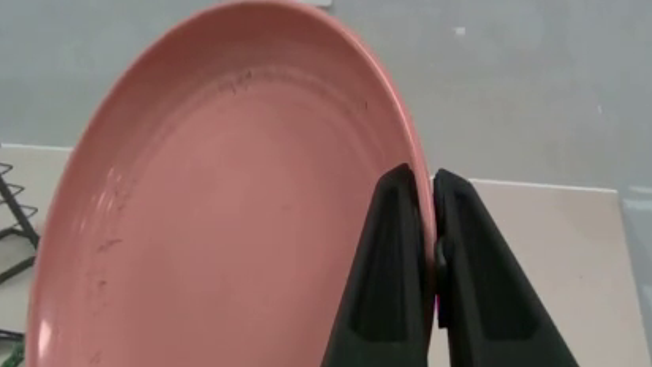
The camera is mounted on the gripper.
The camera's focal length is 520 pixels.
Now find how far point (353, 329) is from point (106, 329). (Unit: meters) Round it. 0.13 m
So how far away from us is point (353, 329) in this picture (meters)? Round it. 0.08 m
Camera distance of point (171, 318) (meters)? Round it. 0.17 m
What's the z-distance of point (323, 162) from the camera (meters)? Round it. 0.14 m
Point (73, 11) is it farther from camera than point (293, 215)? yes
Using depth, how far is point (293, 215) from point (78, 332) (meters)? Round it. 0.09 m
camera to point (106, 329) distance pls
(Unit: meters) Round it. 0.18 m
